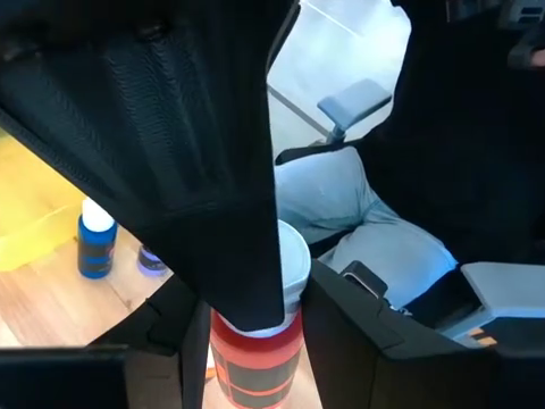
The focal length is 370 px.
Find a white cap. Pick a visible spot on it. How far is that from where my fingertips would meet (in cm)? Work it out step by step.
Where the fingertips would meet: at (254, 272), depth ≈ 11.0 cm
White cap: at (97, 222), depth ≈ 30.6 cm
Forward = object depth − fingertip depth = 30.6 − 11.0 = 19.6 cm
Right of the fingertips ≈ -11.2 cm
Down from the fingertips ≈ -0.7 cm
Straight-line distance = √(forward² + right² + down²) = √(19.6² + (-11.2)² + (-0.7)²) = 22.6 cm
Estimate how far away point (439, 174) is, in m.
0.761
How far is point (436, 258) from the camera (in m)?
0.814
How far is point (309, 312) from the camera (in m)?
0.091
